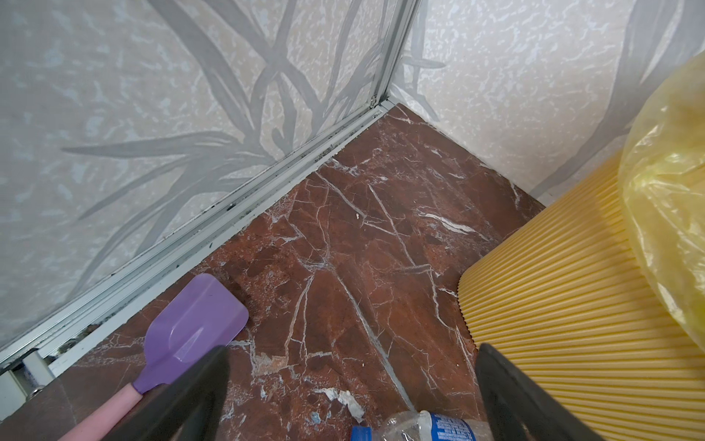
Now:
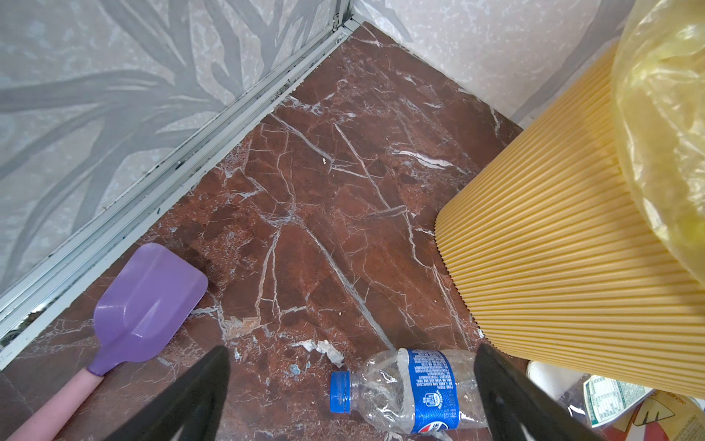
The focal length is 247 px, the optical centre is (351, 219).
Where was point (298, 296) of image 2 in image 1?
[325, 341]
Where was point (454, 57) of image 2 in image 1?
[476, 136]
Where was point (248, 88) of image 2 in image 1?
[296, 148]
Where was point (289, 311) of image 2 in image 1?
[315, 355]
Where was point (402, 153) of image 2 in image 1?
[428, 216]
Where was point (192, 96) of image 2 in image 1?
[253, 152]
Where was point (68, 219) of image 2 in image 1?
[135, 244]
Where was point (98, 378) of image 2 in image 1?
[139, 396]
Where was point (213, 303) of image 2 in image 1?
[248, 337]
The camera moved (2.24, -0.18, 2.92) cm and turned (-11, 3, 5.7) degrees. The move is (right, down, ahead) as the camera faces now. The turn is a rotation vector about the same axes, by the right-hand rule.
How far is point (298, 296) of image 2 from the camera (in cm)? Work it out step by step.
Match in image 1: (325, 341)
Lens distortion: small, but non-square pixels can throw off triangulation
Depth: about 26.5 cm
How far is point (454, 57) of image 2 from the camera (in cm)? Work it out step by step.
Match in image 1: (476, 136)
Lens distortion: small, but non-square pixels can throw off triangulation
Depth: about 45.5 cm
